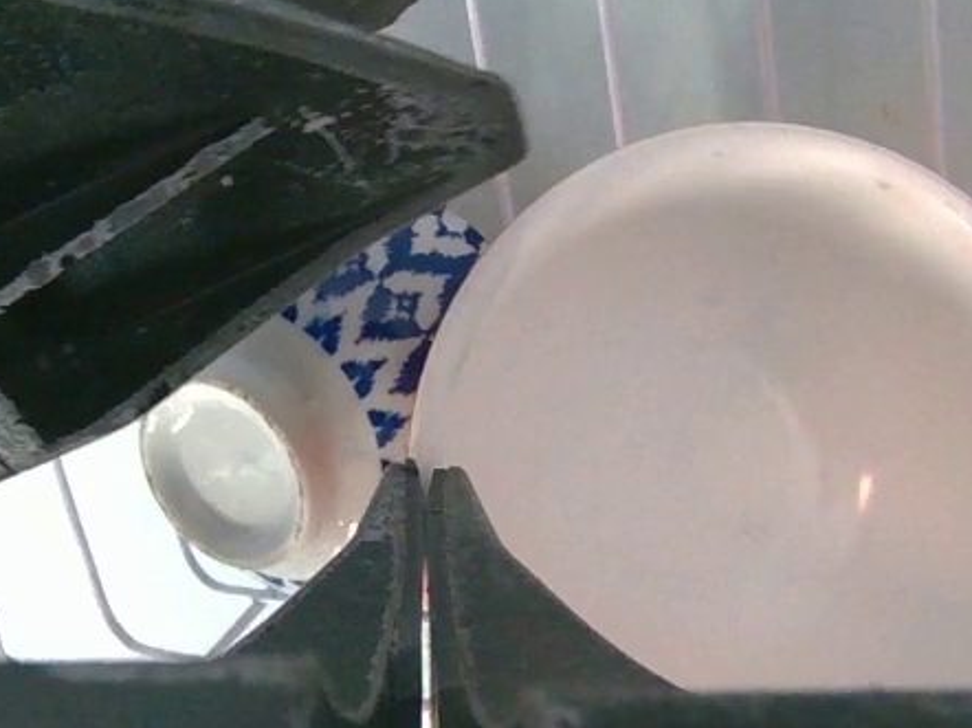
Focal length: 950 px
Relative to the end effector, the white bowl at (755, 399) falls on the right.
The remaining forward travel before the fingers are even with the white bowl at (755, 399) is 2.3 cm.
